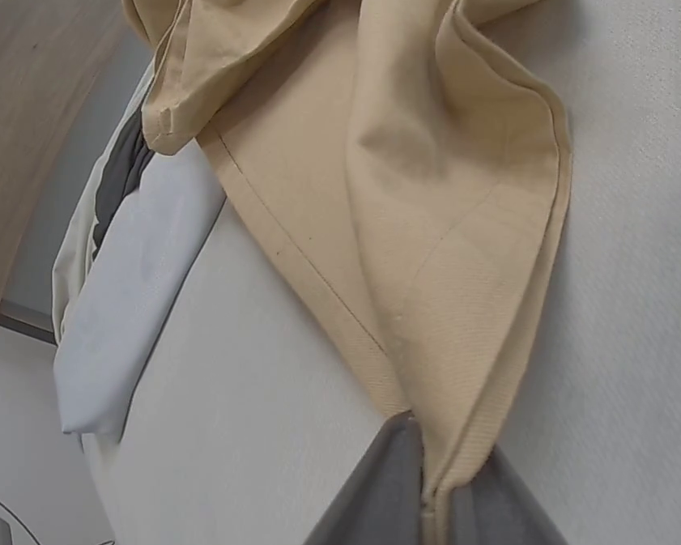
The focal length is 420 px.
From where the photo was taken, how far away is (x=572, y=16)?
4.83 inches

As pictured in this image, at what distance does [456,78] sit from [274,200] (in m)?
0.095

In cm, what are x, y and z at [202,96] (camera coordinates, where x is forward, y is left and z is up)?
(20.6, 7.5, 8.8)

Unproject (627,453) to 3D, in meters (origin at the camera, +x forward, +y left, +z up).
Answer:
(0.085, -0.067, -0.047)

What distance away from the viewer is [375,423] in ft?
0.479

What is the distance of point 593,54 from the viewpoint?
0.375ft

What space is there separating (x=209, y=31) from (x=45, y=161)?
2.340ft

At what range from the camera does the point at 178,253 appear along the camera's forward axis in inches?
12.34

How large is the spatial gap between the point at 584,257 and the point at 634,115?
4.8 centimetres

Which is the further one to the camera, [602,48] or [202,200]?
[202,200]

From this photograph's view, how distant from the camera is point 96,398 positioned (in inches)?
12.33

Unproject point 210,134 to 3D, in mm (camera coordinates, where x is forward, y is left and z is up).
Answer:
(231, 76, 76)

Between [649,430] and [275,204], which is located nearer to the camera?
[649,430]

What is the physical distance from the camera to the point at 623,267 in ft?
0.315

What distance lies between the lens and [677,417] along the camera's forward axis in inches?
3.08

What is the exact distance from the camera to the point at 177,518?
0.751ft

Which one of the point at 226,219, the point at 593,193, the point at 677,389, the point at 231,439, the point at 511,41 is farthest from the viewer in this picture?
the point at 226,219

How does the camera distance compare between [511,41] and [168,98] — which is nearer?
[511,41]

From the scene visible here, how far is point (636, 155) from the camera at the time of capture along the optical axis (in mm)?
98

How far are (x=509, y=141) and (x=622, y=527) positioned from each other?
112 mm

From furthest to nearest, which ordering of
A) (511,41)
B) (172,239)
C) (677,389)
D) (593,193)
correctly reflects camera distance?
(172,239) → (511,41) → (593,193) → (677,389)

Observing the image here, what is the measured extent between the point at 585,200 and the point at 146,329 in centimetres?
30.6

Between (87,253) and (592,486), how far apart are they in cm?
69.9
